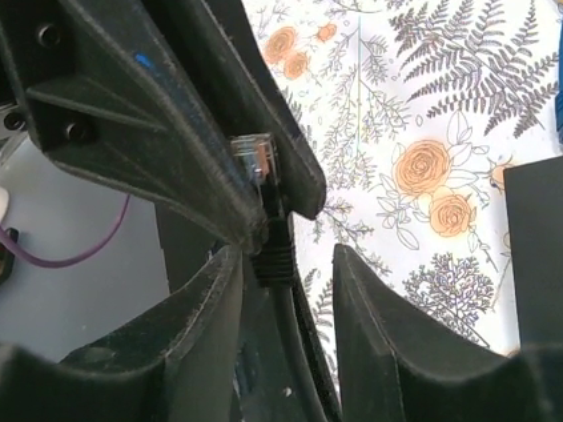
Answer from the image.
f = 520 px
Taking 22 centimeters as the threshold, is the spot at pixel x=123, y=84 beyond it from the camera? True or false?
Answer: false
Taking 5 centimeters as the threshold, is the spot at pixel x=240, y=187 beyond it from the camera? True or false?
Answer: true
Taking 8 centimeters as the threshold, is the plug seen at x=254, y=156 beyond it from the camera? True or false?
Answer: true
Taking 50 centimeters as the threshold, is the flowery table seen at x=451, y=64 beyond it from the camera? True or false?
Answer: false
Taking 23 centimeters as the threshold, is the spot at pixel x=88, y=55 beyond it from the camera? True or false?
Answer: false
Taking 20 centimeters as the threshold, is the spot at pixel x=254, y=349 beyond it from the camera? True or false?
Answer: true
